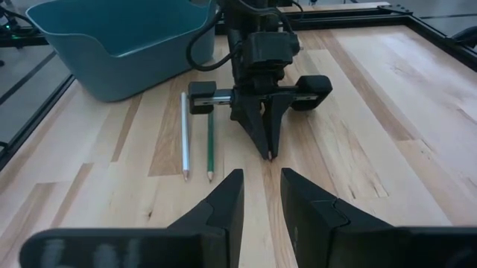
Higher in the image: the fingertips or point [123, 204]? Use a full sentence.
In the image, the fingertips appear higher than point [123, 204].
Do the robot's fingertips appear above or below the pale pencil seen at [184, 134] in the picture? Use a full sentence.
The robot's fingertips appear below the pale pencil seen at [184, 134] in the picture.
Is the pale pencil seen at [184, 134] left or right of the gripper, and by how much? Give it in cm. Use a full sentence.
The lateral move that lines the hand up with the pale pencil seen at [184, 134] is 8.6 cm left.
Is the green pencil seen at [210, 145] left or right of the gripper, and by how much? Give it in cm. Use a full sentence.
The lateral move that lines the hand up with the green pencil seen at [210, 145] is 4.8 cm left.
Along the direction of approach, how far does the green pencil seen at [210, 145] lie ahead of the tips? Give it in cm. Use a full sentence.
Along where the gripper points, the separation between its tips and the green pencil seen at [210, 145] is 19.3 cm.
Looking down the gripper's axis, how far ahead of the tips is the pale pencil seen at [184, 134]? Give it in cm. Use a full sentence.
In the pointing direction, the distance still to close between the jaws and the pale pencil seen at [184, 134] is 21.3 cm.
